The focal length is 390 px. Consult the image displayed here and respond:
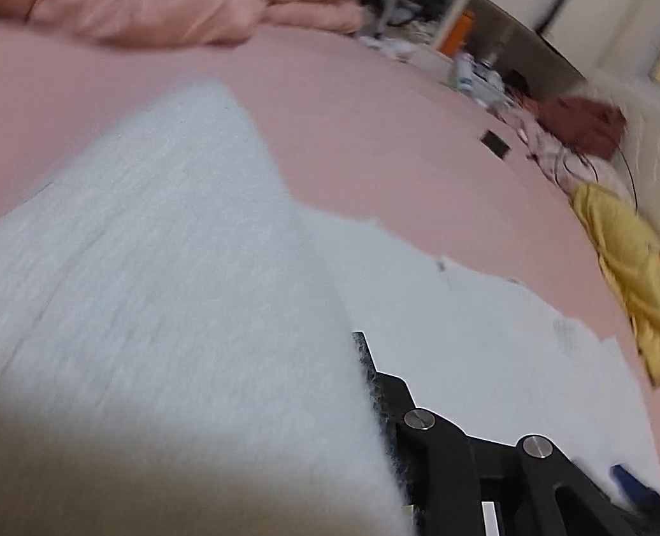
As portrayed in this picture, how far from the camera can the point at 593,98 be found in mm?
1225

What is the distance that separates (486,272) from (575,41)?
1.46 meters

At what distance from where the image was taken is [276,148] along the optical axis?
342 mm

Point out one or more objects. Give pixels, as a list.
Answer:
- white fleece garment (146, 321)

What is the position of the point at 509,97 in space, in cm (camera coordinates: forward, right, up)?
(144.5, 78.2, 71.0)

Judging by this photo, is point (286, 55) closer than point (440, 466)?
No

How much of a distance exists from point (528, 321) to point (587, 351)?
9.2cm

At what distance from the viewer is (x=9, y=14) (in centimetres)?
28.0

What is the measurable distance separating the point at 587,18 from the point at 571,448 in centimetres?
164.0

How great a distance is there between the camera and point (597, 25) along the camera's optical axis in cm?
109.0

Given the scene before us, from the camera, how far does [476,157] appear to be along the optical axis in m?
0.68

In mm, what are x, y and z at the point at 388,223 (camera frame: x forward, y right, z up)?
(339, 52, 38)

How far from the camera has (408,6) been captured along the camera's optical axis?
3.987 ft

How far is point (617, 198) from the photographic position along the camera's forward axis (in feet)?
2.48

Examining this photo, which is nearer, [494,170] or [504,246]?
[504,246]

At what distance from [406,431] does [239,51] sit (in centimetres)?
57.6

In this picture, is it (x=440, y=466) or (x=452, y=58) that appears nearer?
(x=440, y=466)

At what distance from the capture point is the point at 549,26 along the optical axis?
1.12 metres
